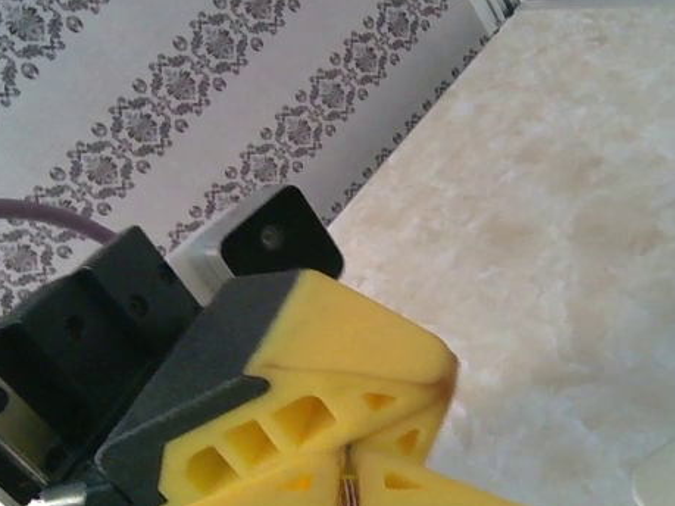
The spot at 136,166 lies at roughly 61 cm from the camera.
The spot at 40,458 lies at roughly 13 cm from the camera.
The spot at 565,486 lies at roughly 33 cm from the camera.
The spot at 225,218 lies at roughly 20 cm from the camera.
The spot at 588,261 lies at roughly 41 cm from the camera.
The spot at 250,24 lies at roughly 62 cm from the camera.
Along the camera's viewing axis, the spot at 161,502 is 12 cm out.
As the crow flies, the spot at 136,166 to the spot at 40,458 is 52 cm.
